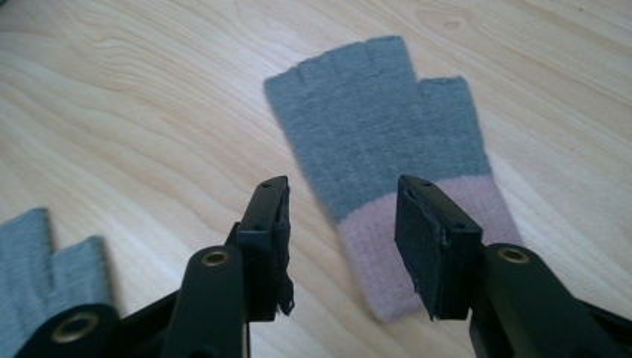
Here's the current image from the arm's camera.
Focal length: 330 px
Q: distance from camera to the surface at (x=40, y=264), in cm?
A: Around 18.5 centimetres
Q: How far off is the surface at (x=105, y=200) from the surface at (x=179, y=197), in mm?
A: Around 47 millimetres
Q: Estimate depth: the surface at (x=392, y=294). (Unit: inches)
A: Around 6.5 inches
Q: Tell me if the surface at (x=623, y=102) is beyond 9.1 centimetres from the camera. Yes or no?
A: Yes
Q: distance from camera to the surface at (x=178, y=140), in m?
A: Around 0.201 metres
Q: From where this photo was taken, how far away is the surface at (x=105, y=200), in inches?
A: Around 7.7 inches
